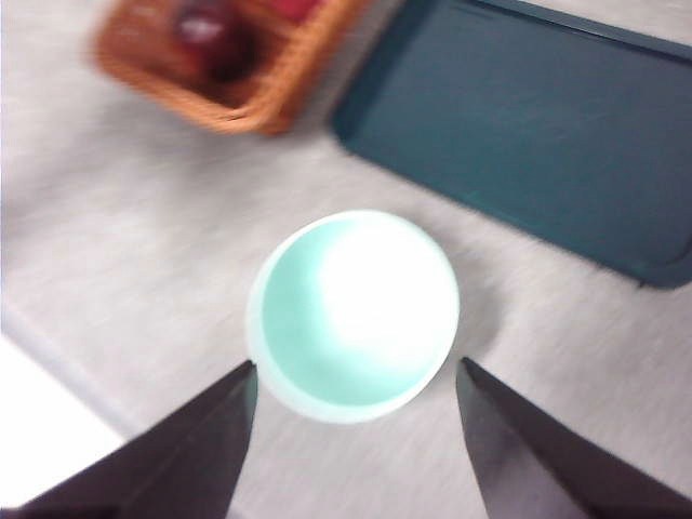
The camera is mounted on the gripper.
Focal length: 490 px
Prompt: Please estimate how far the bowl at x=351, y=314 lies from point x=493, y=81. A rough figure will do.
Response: 0.20 metres

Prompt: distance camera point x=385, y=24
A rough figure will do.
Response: 0.39 metres

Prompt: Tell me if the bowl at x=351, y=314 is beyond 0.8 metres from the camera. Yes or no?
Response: No

